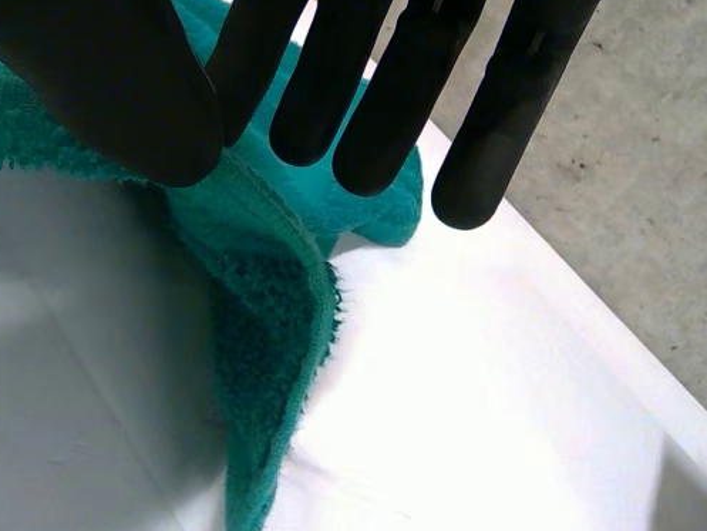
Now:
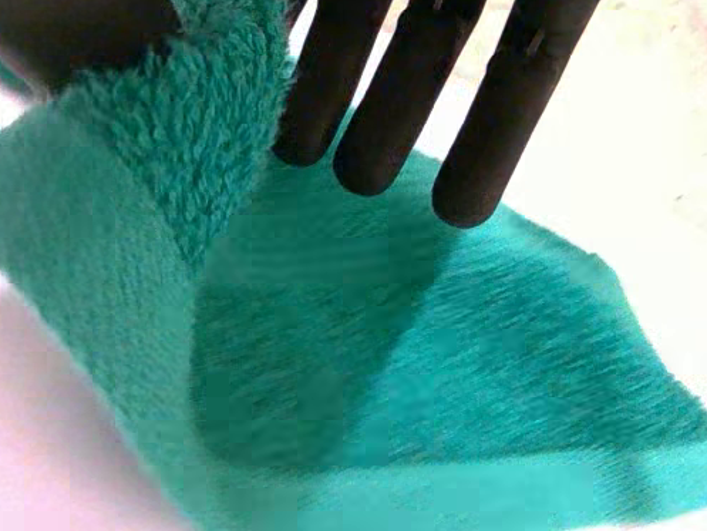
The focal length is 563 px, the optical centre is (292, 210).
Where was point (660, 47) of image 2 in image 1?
[680, 198]
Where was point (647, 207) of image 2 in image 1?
[623, 357]
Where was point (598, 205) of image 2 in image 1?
[558, 345]
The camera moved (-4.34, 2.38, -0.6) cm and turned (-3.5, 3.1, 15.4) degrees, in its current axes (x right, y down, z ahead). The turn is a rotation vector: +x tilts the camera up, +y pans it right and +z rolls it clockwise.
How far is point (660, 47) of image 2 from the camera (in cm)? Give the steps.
Same point in image 1: (680, 198)
Lens distortion: small
Corrected for the turn = (680, 198) rotated by (3.5, -3.1, -15.4) degrees = (619, 69)
Parallax in x = 619 - 660 = -41 px
Pixels from centre = 619 - 292 = 327 px
Depth = (focal length × move right - pixels from centre × move ahead) / parallax = (563 × (-4.34) - 327 × (-0.6)) / (-41) = (-2443.42 - (-196.2)) / (-41) = -2247.22 / (-41) = 54.8 cm
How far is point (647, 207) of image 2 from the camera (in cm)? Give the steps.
Same point in image 1: (623, 357)
Lens distortion: small
Corrected for the turn = (623, 357) rotated by (3.5, -3.1, -15.4) degrees = (602, 232)
Parallax in x = 602 - 647 = -45 px
Pixels from centre = 602 - 292 = 310 px
Depth = (focal length × move right - pixels from centre × move ahead) / parallax = (563 × (-4.34) - 310 × (-0.6)) / (-45) = (-2443.42 - (-186)) / (-45) = -2257.42 / (-45) = 50.2 cm
